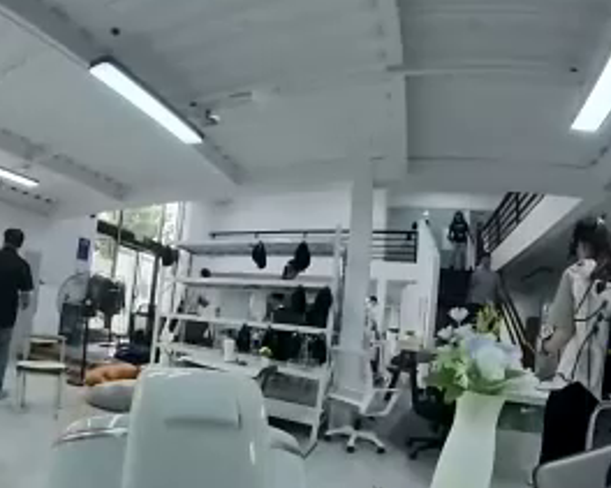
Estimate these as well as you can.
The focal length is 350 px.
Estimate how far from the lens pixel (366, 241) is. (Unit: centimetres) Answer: 360.9 centimetres.
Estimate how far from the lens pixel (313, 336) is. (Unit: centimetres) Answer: 309.5 centimetres.
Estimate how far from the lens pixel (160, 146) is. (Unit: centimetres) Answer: 348.6 centimetres.
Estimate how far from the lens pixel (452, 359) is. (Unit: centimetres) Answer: 49.2 centimetres.
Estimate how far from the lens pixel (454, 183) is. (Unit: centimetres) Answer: 361.3 centimetres.
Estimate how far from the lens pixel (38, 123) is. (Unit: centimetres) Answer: 276.7 centimetres.
